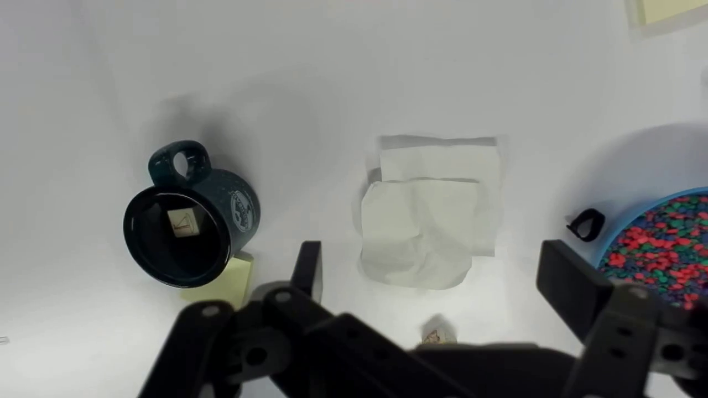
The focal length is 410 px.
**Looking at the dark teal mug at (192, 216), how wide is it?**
3.7 inches

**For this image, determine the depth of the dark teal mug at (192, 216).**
16.5 inches

